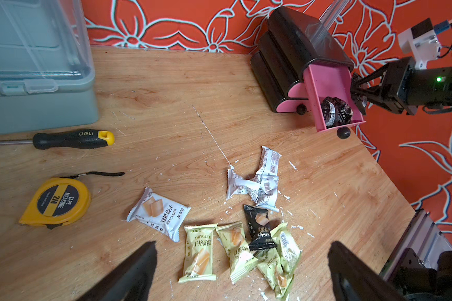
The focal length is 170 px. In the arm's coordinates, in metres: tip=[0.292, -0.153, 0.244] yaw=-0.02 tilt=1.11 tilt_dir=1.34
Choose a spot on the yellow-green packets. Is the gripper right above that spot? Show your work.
Yellow-green packets: at (198, 252)
Where the gripper would land: (186, 266)
Error right in the picture ≈ 0.015 m
Error up in the picture ≈ 0.016 m
Picture right, in the arm's axes = (cos(yaw), sin(yaw)) = (cos(-0.02), sin(-0.02)) = (1.000, -0.020)
Picture up, in the arm's axes = (-sin(yaw), cos(yaw)) = (0.020, 1.000)
Move = error right × picture right + error up × picture up = 0.015 × (1.000, -0.020) + 0.016 × (0.020, 1.000) = (0.015, 0.016) m
Goal = tip + move = (0.292, -0.153) + (0.015, 0.016) = (0.307, -0.137) m
Length of the move = √(0.015² + 0.016²) = 0.022 m
Lined up (within 0.02 m)? 0.022 ≥ 0.02, so no
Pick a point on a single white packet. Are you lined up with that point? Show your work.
Single white packet: at (158, 212)
Where the gripper would land: (186, 266)
Error right in the picture ≈ -0.054 m
Error up in the picture ≈ 0.067 m
Picture right, in the arm's axes = (cos(yaw), sin(yaw)) = (cos(-0.02), sin(-0.02)) = (1.000, -0.020)
Picture up, in the arm's axes = (-sin(yaw), cos(yaw)) = (0.020, 1.000)
Move = error right × picture right + error up × picture up = -0.054 × (1.000, -0.020) + 0.067 × (0.020, 1.000) = (-0.053, 0.068) m
Goal = tip + move = (0.292, -0.153) + (-0.053, 0.068) = (0.239, -0.085) m
Length of the move = √((-0.053)² + 0.068²) = 0.086 m
Lined up (within 0.02 m)? 0.086 ≥ 0.02, so no
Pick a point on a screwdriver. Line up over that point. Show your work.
Screwdriver: at (72, 138)
Where the gripper would land: (186, 266)
Error right in the picture ≈ -0.203 m
Error up in the picture ≈ 0.157 m
Picture right, in the arm's axes = (cos(yaw), sin(yaw)) = (cos(-0.02), sin(-0.02)) = (1.000, -0.020)
Picture up, in the arm's axes = (-sin(yaw), cos(yaw)) = (0.020, 1.000)
Move = error right × picture right + error up × picture up = -0.203 × (1.000, -0.020) + 0.157 × (0.020, 1.000) = (-0.200, 0.161) m
Goal = tip + move = (0.292, -0.153) + (-0.200, 0.161) = (0.092, 0.008) m
Length of the move = √((-0.200)² + 0.161²) = 0.257 m
Lined up already (within 0.02 m)? 0.257 ≥ 0.02, so no
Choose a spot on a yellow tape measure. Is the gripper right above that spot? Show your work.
Yellow tape measure: at (55, 202)
Where the gripper would land: (186, 266)
Error right in the picture ≈ -0.182 m
Error up in the picture ≈ 0.066 m
Picture right, in the arm's axes = (cos(yaw), sin(yaw)) = (cos(-0.02), sin(-0.02)) = (1.000, -0.020)
Picture up, in the arm's axes = (-sin(yaw), cos(yaw)) = (0.020, 1.000)
Move = error right × picture right + error up × picture up = -0.182 × (1.000, -0.020) + 0.066 × (0.020, 1.000) = (-0.181, 0.070) m
Goal = tip + move = (0.292, -0.153) + (-0.181, 0.070) = (0.111, -0.083) m
Length of the move = √((-0.181)² + 0.070²) = 0.194 m
Lined up (within 0.02 m)? 0.194 ≥ 0.02, so no
